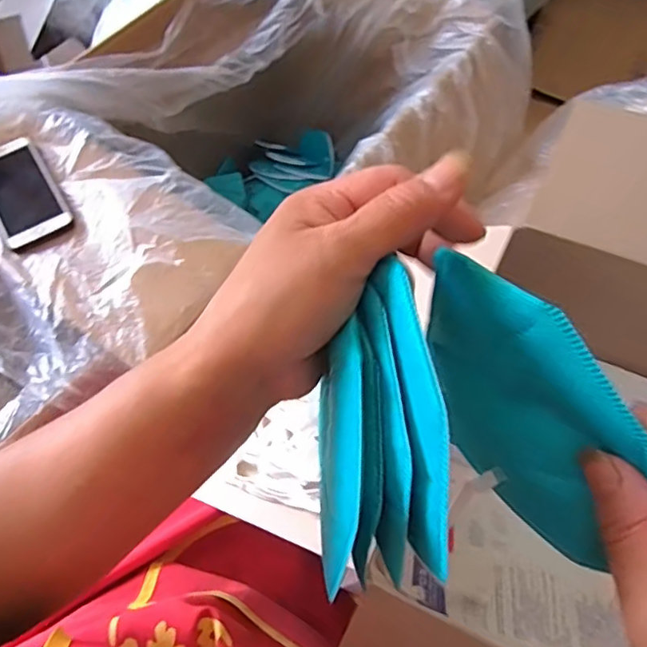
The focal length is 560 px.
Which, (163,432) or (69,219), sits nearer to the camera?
(163,432)

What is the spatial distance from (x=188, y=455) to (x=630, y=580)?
0.169 meters

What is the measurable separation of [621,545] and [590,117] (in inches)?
13.06

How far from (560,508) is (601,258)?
241 millimetres

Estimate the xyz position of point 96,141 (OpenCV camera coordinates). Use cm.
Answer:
(-27.9, -21.9, 65.8)

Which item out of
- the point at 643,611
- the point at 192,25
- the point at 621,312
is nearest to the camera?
the point at 643,611

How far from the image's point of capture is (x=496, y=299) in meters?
0.232

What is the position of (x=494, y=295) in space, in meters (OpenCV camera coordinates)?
(0.064, -0.010, 0.232)

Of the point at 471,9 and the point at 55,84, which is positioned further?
the point at 471,9

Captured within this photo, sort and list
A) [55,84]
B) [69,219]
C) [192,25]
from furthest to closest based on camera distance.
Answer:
1. [192,25]
2. [55,84]
3. [69,219]

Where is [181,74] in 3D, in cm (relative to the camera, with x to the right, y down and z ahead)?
(-21.6, -36.6, 83.2)

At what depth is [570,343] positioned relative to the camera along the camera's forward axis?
8.41 inches

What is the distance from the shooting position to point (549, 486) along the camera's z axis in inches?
9.85

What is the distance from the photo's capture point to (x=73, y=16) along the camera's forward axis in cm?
144.0

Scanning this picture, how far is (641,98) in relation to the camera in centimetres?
83.3

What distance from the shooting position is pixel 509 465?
267 millimetres

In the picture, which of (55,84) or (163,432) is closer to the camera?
(163,432)

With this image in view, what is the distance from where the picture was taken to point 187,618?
1.063 feet

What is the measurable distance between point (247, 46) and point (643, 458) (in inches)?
33.36

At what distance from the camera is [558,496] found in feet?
0.813

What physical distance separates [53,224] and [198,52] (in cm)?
44.6

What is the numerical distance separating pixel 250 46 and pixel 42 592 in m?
0.838

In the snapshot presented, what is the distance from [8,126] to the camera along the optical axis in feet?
2.174
